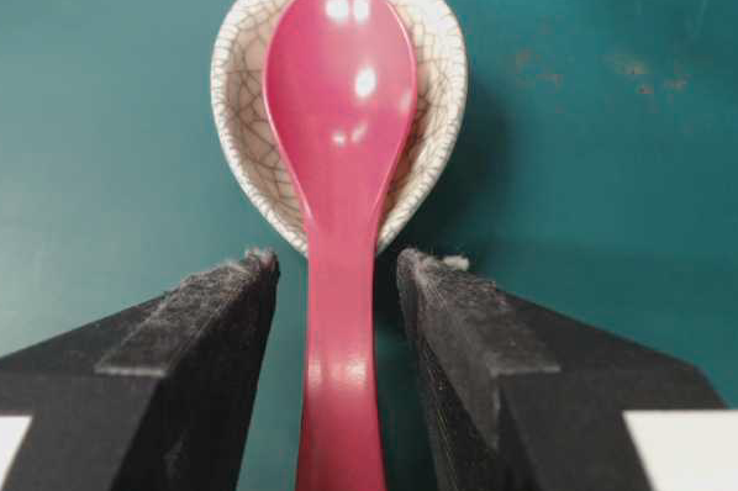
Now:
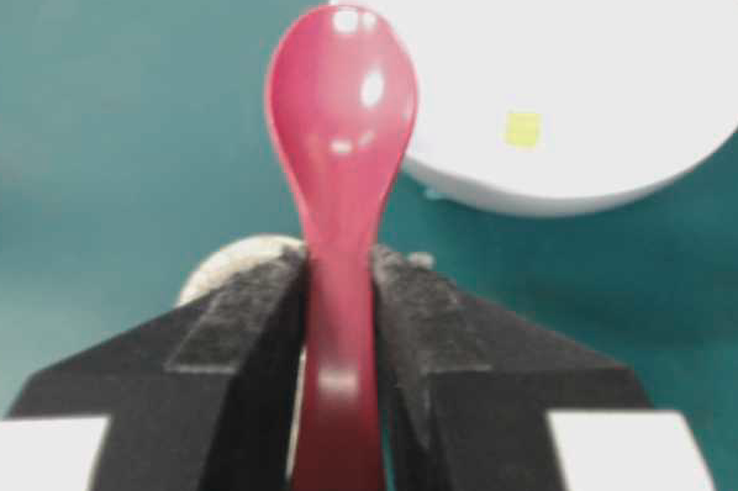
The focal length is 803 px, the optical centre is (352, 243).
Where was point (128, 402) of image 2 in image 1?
on the gripper
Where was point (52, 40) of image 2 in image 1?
out of view
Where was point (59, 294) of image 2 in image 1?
[64, 43]
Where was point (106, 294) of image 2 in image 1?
[126, 45]
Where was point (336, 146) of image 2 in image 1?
moved
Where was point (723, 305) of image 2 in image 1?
out of view
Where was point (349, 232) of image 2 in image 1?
moved
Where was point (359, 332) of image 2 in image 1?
moved
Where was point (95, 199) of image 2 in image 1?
out of view
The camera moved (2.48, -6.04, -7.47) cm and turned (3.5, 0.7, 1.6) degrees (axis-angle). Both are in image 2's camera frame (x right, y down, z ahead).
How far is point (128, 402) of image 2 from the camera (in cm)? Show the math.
In image 1: it moves with the camera, so can't triangulate
Estimated depth ≈ 8.0 cm
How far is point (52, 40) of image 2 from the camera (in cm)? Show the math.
In image 1: out of view, so can't triangulate
Estimated depth ≈ 38.0 cm
